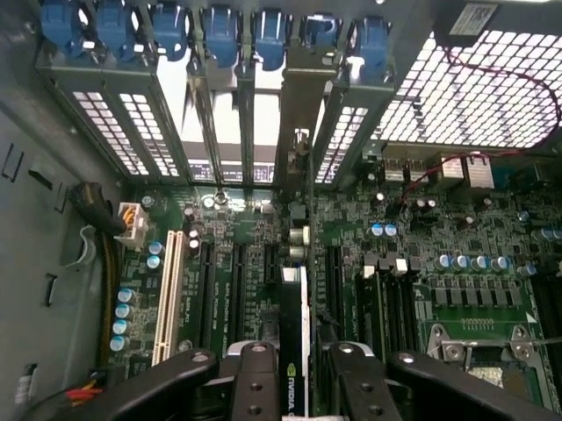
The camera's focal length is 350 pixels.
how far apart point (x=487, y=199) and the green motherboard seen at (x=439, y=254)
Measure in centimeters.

About 5.4cm.

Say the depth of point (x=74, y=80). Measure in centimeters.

About 14.4cm.

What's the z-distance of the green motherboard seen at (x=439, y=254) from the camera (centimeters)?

About 23.9cm.

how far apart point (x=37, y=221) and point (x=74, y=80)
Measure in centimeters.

About 6.2cm.

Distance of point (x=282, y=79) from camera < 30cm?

Yes.

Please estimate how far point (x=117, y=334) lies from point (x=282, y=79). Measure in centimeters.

About 16.9cm.

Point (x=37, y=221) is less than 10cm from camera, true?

No.

